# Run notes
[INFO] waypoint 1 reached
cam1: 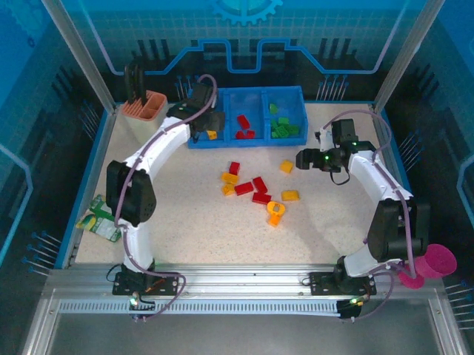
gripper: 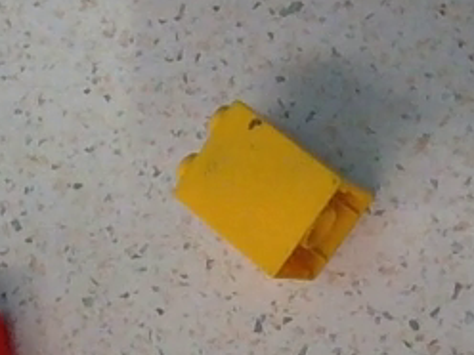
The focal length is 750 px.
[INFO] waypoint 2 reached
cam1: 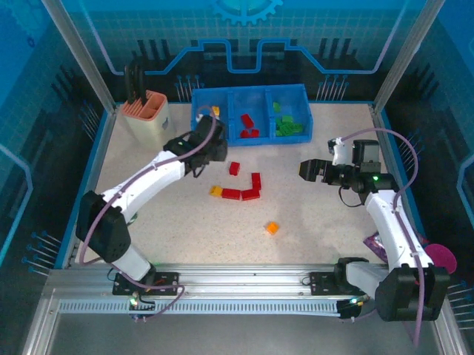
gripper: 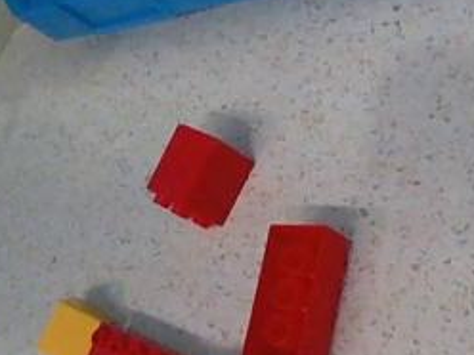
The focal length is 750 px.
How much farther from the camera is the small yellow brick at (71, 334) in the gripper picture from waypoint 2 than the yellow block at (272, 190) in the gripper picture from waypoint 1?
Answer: 8.0in.
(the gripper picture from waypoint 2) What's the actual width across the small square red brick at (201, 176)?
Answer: Approximately 1.7in.
